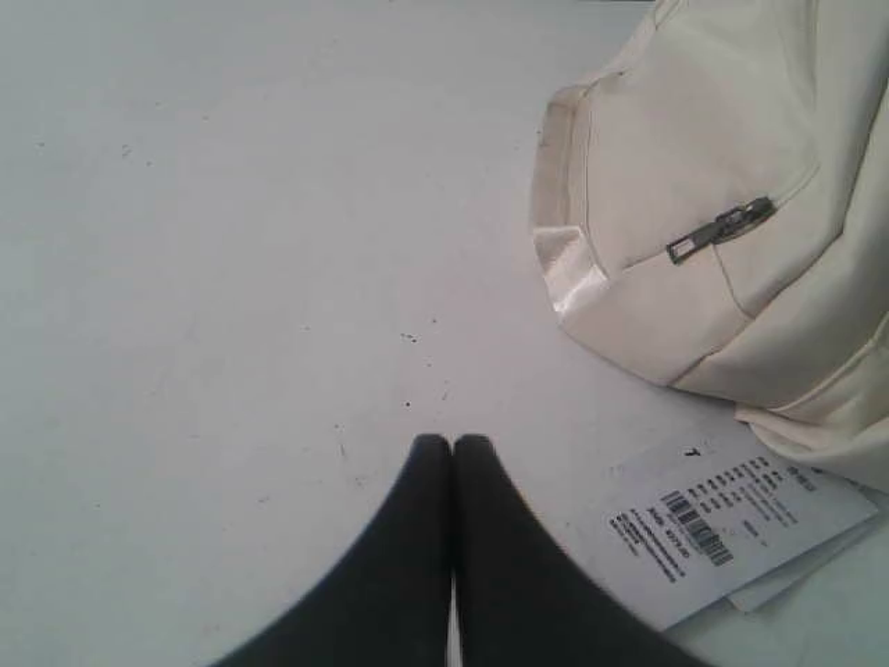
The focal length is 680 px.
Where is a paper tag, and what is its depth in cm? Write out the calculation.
Location: (702, 517)
Edge pixels: (681, 444), (754, 579)
Apparent size = √((754 - 681)² + (579 - 444)²) = 153 px
Actual size ≈ 5.5 cm
Distance from the camera = focal length × actual size / apparent size = 680 × 5.5 / 153 = 24.4 cm
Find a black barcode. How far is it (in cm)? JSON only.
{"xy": [677, 503], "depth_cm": 25.6}
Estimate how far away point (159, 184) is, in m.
0.421
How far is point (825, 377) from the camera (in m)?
0.231
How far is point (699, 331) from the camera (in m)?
0.255
